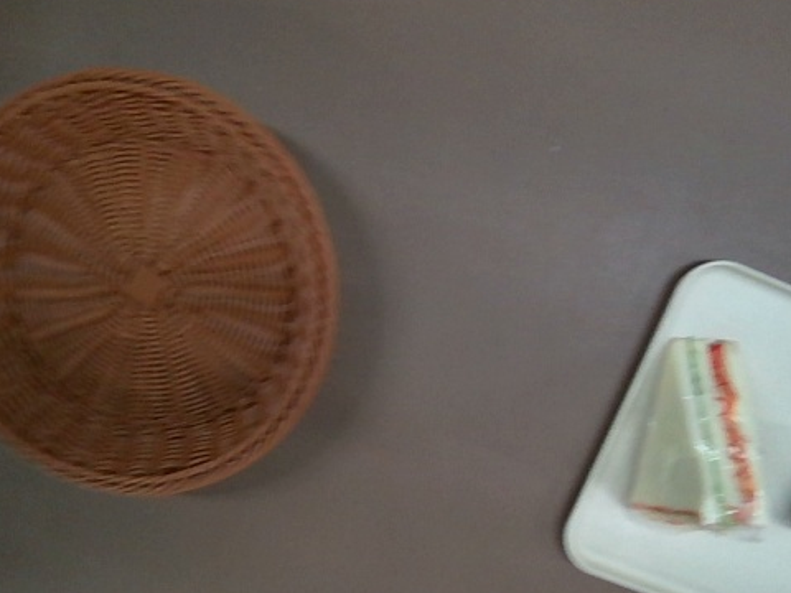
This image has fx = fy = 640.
Prompt: With the basket at x=132, y=279 as the reference, is the sandwich down or up on screen?
Response: down

Prompt: In the frame, is the basket at x=132, y=279 to the right or to the left of the sandwich?
Response: left

Prompt: Is the sandwich more than 61mm wide?
Response: yes

